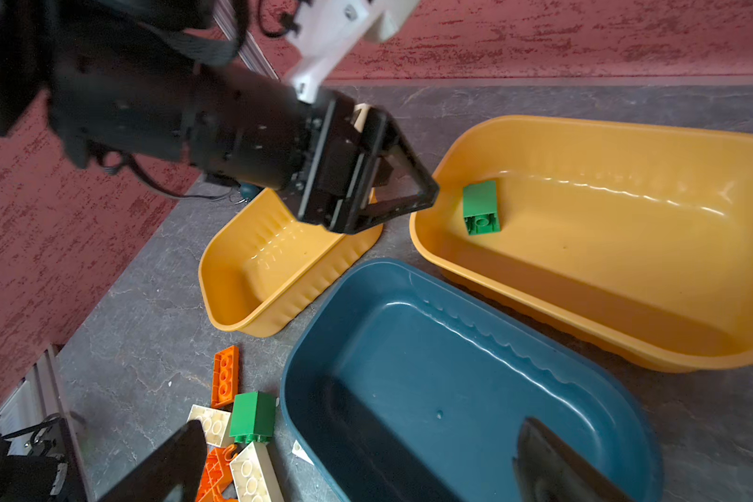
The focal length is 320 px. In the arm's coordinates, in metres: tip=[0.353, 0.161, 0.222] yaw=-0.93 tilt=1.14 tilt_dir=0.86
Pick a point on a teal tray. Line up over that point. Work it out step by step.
Teal tray: at (447, 351)
Spot straight below the gripper: (467, 483)
Gap right in the image: about 0.001 m
Gap up in the image: about 0.095 m
Image right, in the arm's axes = (cos(yaw), sin(yaw)) = (cos(-0.93), sin(-0.93)) = (0.598, -0.802)
Image up, in the arm's axes = (-sin(yaw), cos(yaw)) = (0.802, 0.598)
Move = gap right * image right + gap up * image up = 0.001 * (0.598, -0.802) + 0.095 * (0.802, 0.598) = (0.077, 0.056) m
Target = tip + move = (0.353, 0.161) + (0.077, 0.056) = (0.430, 0.217) m
Distance to move = sqrt(0.077^2 + 0.056^2) = 0.095 m
Lined up to begin with (within 0.02 m)? 0.095 >= 0.02, so no
